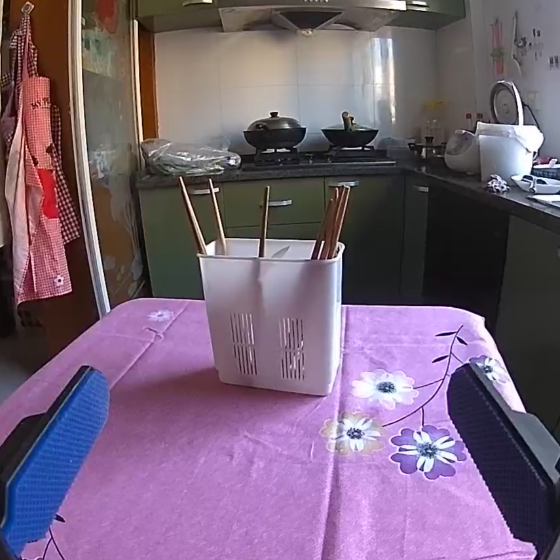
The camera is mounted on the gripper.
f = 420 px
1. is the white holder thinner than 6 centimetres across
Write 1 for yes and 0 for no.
0
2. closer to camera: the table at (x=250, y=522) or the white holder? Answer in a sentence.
From the camera's viewpoint, the closer of the table and the white holder is the table.
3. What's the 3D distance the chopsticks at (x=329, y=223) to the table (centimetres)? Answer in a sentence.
Between the chopsticks and the table, the distance is 26.1 centimetres.
